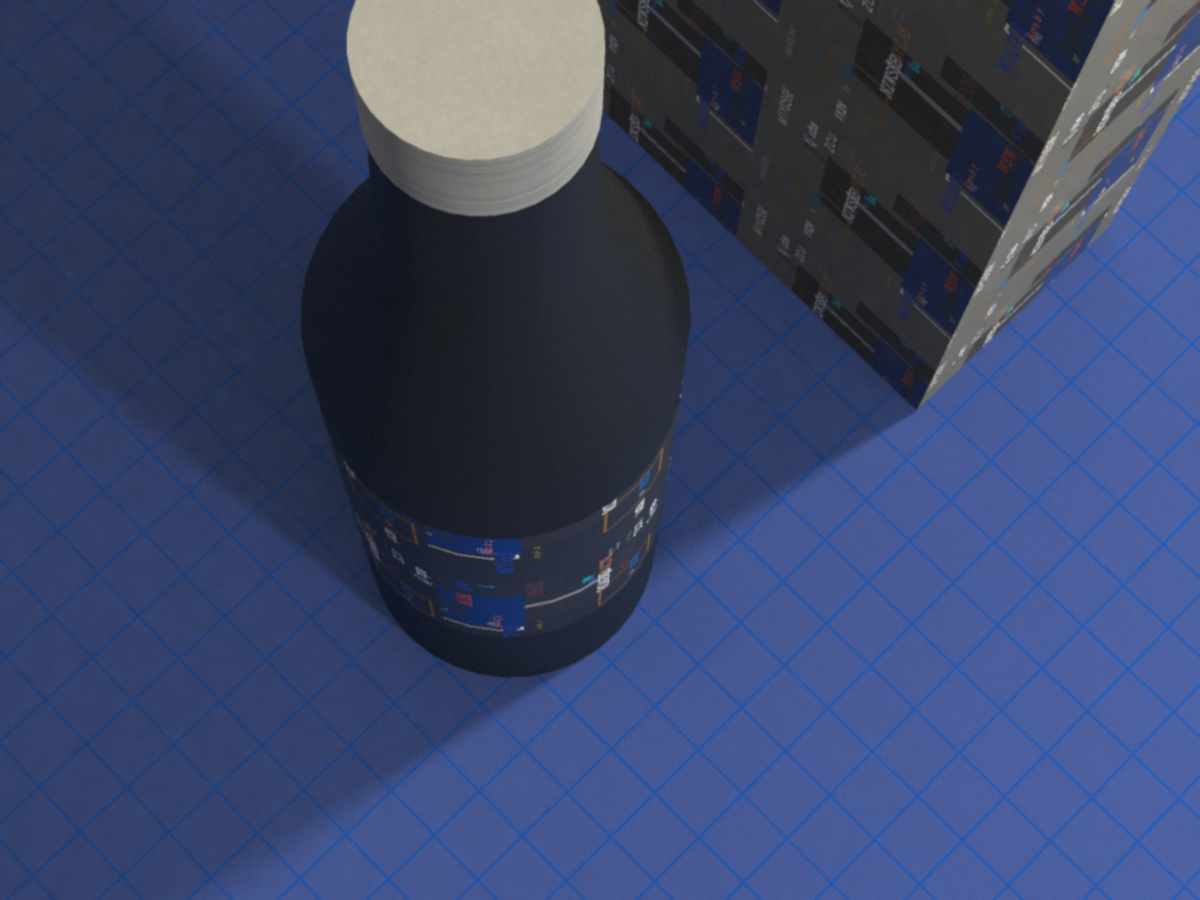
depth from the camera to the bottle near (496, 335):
0.33 meters
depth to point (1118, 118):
0.41 meters
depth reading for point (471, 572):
0.40 meters
